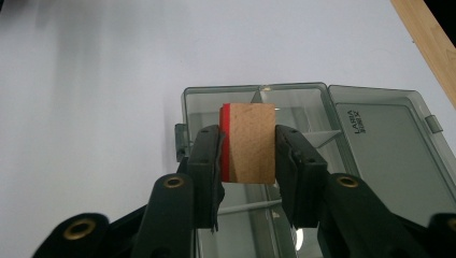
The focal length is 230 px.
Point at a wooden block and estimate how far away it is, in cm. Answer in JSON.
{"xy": [247, 119], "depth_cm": 8.7}
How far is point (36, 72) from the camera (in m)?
0.222
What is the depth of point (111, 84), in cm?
22.8
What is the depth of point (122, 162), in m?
0.200
